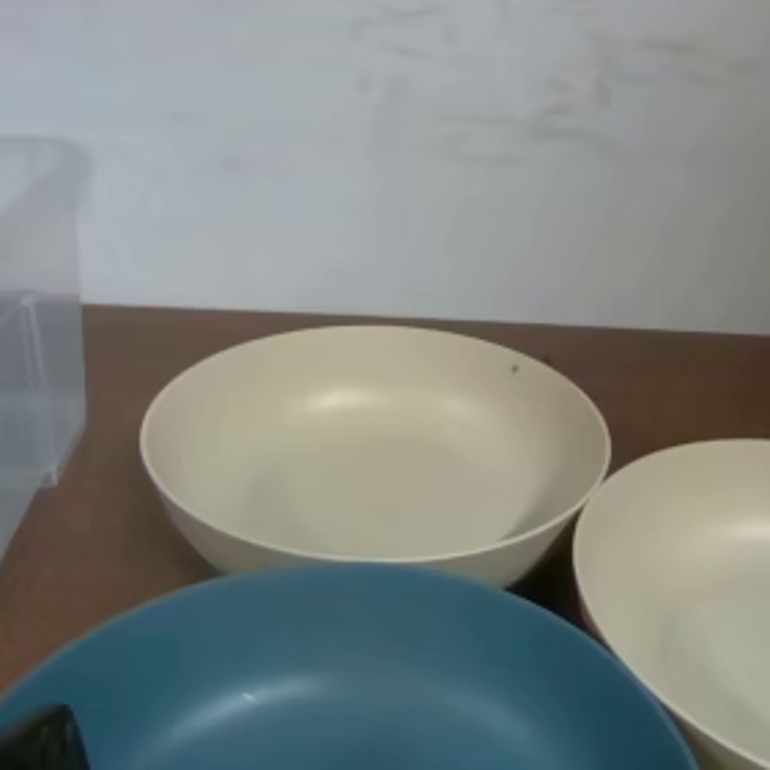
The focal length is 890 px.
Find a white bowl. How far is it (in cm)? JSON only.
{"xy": [379, 445], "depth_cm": 46.2}
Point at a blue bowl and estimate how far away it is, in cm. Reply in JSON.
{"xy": [379, 749], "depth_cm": 28.9}
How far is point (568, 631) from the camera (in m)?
0.29
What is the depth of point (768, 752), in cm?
31.5
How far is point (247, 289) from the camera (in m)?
0.60
